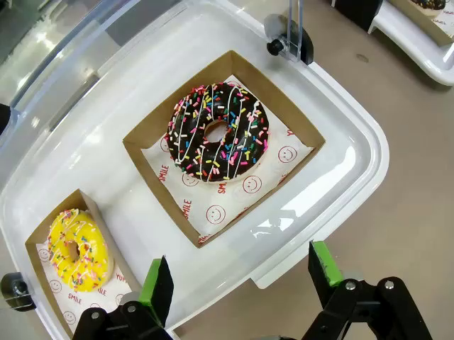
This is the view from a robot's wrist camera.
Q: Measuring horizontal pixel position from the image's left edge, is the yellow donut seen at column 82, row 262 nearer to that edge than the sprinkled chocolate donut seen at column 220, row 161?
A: yes
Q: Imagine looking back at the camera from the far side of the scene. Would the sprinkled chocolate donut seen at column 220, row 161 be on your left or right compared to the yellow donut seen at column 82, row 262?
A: left
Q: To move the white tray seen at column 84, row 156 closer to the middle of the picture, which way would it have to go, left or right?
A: right
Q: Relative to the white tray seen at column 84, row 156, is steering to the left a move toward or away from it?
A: toward
